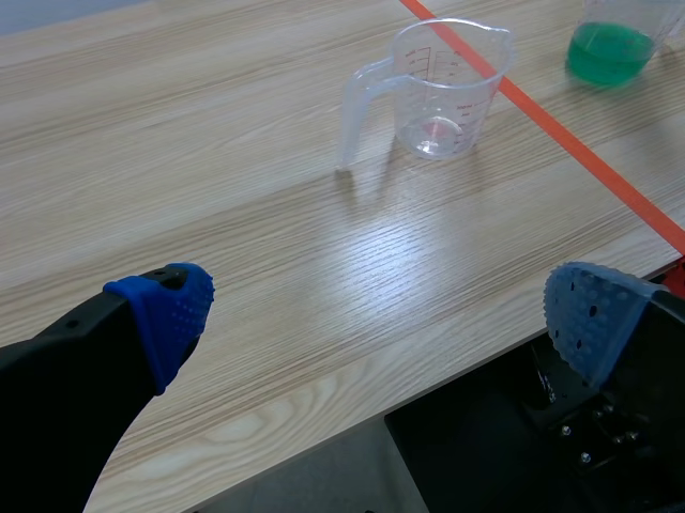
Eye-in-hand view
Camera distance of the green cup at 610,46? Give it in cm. around 39.8 centimetres
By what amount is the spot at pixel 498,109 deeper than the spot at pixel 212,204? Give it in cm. around 5.7 centimetres
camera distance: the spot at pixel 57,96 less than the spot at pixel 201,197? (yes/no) no
